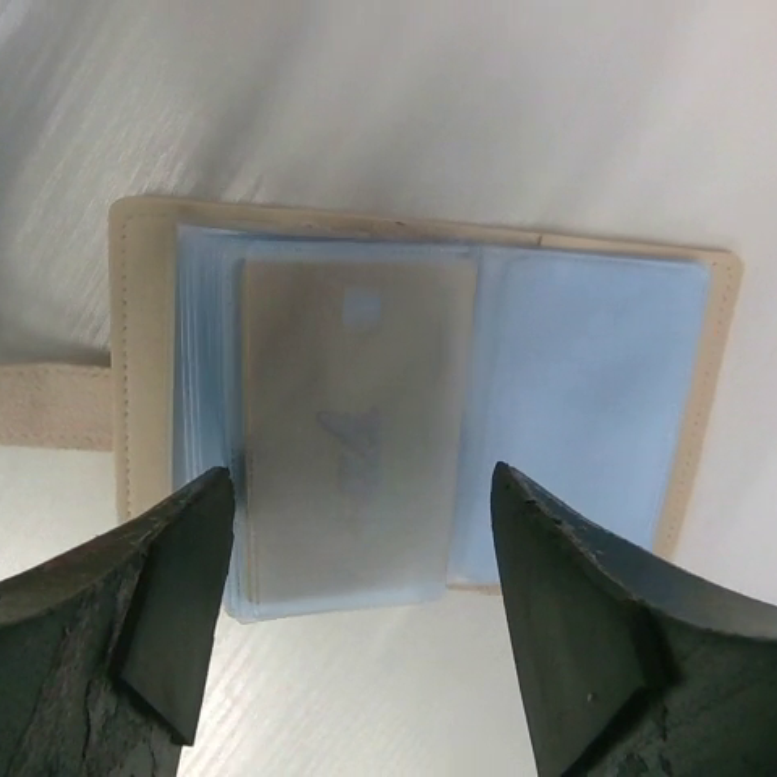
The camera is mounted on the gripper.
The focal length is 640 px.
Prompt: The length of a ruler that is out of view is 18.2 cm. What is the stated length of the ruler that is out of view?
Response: The stated length of the ruler is 18.2 cm.

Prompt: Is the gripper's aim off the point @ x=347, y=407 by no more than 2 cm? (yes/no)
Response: yes

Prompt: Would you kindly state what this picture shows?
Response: The picture shows two dark gripper fingers positioned over an open tan case with clear, bluish plastic sleeves on a light surface.

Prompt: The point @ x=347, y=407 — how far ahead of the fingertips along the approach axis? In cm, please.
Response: 1.6 cm

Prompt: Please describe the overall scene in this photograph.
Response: An open, tan card-holder-like case with stitched edges and a strap on its left side lies on a pale, whitish surface. It contains a stack of translucent, bluish plastic sleeves, one of which shows a beige panel with faint markings. Two dark gripper fingers extend into view from the lower left and lower right.

